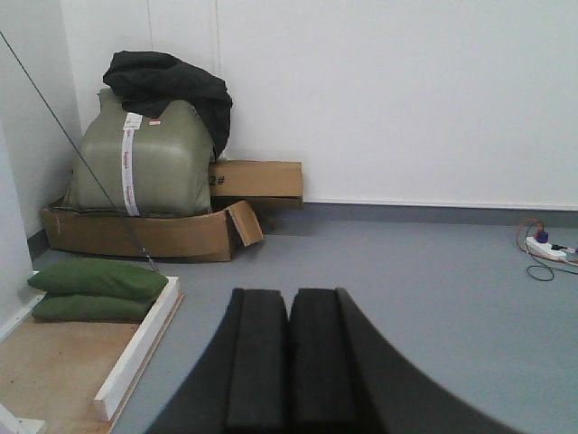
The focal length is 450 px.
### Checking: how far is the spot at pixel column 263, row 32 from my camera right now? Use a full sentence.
The depth of the spot at pixel column 263, row 32 is 2.19m.

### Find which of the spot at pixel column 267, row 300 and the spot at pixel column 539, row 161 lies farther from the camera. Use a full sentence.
Out of the spot at pixel column 267, row 300 and the spot at pixel column 539, row 161, the one further from the camera is the spot at pixel column 539, row 161.

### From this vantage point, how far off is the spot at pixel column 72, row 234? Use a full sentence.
The range from the camera to the spot at pixel column 72, row 234 is 2.02m.

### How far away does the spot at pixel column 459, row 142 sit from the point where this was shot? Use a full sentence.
The spot at pixel column 459, row 142 appears at a camera distance of 2.30m.

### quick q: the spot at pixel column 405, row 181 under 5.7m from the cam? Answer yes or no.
yes

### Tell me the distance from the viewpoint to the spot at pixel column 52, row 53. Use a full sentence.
Looking through the camera, the spot at pixel column 52, row 53 is about 2.16m away.

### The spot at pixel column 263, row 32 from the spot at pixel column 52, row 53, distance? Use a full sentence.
Between the spot at pixel column 263, row 32 and the spot at pixel column 52, row 53, the distance is 1.01m.

